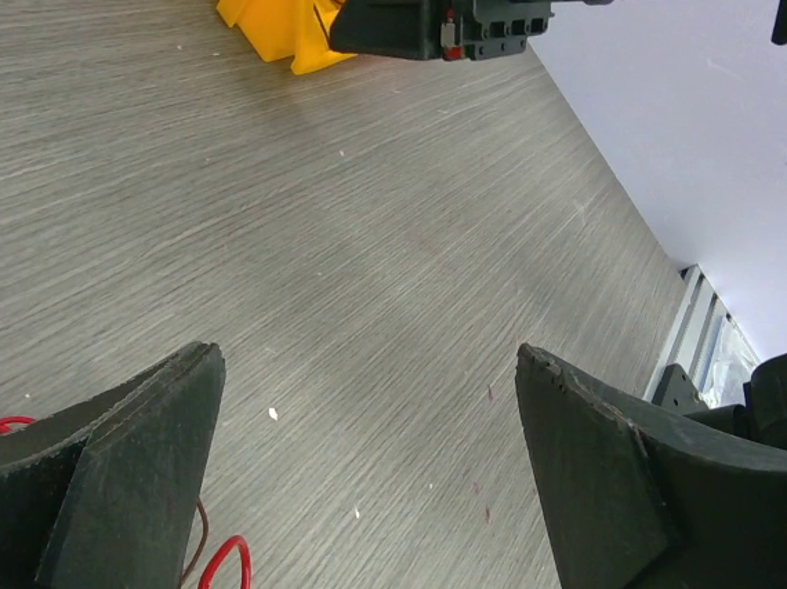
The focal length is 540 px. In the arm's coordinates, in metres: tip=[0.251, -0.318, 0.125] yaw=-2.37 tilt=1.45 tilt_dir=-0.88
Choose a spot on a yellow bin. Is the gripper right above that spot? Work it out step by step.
Yellow bin: pixel (283, 2)
Spot straight below the gripper: (219, 447)
Offset right in the picture ≈ -0.022 m, ignoring height (the point only appears right of the landing spot because of the viewpoint)
Offset up in the picture ≈ 0.220 m
Picture right, in the arm's axes = (cos(yaw), sin(yaw)) = (cos(-2.37), sin(-2.37)) = (-0.717, -0.697)
Picture up, in the arm's axes = (-sin(yaw), cos(yaw)) = (0.697, -0.717)
Move = offset right · picture right + offset up · picture up = -0.022 · (-0.717, -0.697) + 0.220 · (0.697, -0.717) = (0.169, -0.142) m
Goal = tip + move = (0.251, -0.318) + (0.169, -0.142) = (0.420, -0.460) m
Distance to move = √(0.169² + (-0.142)²) = 0.221 m
Lined up (within 0.02 m)? 0.221 ≥ 0.02, so no
